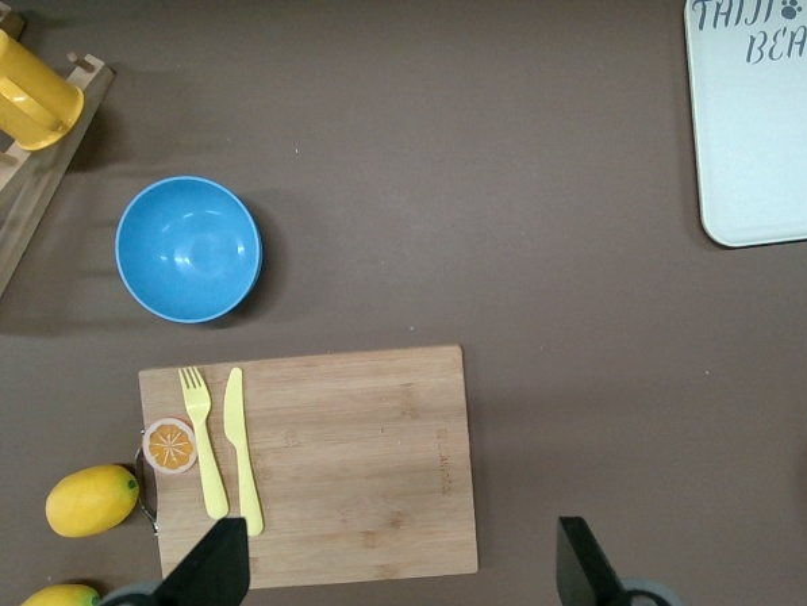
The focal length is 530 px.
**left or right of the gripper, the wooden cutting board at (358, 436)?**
Left

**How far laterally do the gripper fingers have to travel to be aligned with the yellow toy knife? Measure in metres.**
Left by 0.194 m

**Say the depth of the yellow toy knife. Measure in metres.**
Around 0.528 m

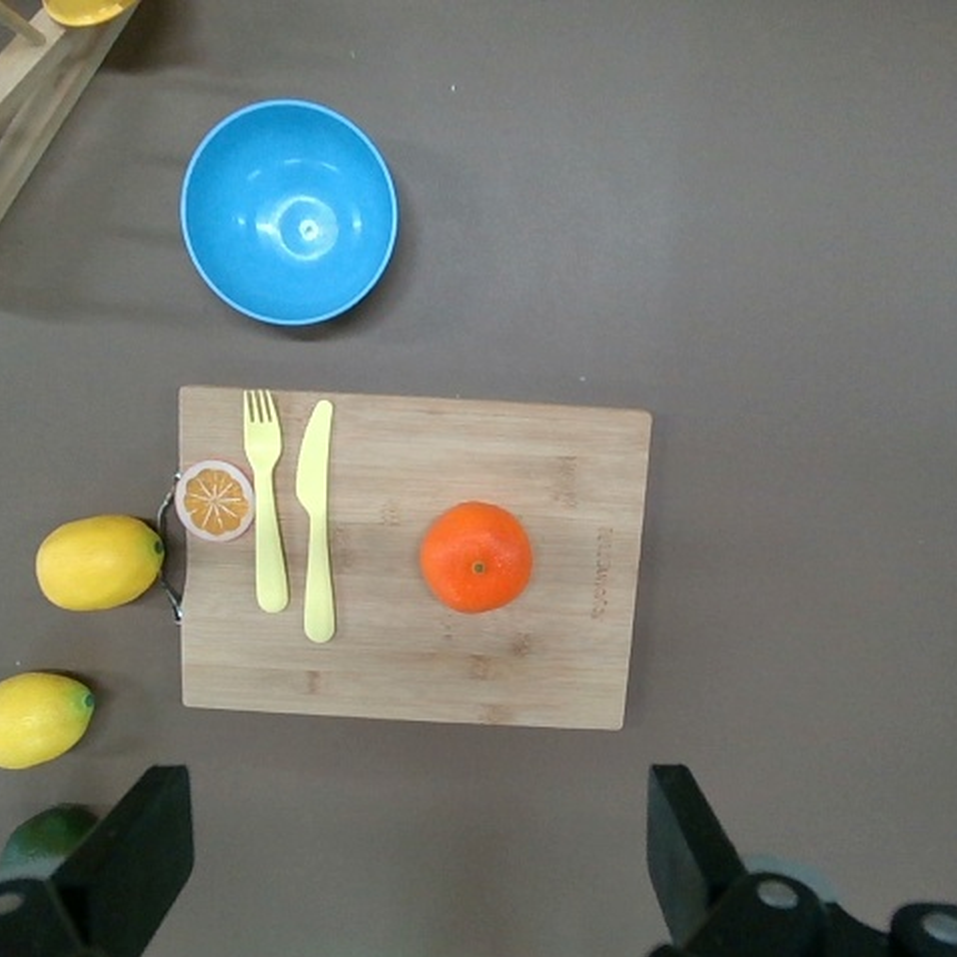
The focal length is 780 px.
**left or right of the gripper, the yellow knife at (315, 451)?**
Left

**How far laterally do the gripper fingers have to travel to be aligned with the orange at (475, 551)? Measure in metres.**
Right by 0.013 m

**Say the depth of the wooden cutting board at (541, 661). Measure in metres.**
Around 0.569 m

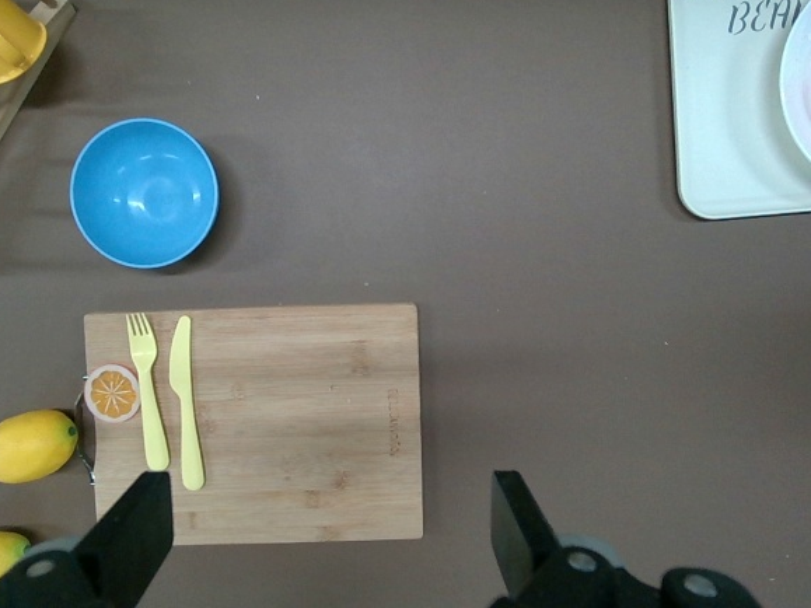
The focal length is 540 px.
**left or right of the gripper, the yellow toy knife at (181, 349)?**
Left

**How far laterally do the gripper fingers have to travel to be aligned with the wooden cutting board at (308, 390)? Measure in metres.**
Left by 0.048 m

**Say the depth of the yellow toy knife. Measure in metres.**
Around 0.531 m

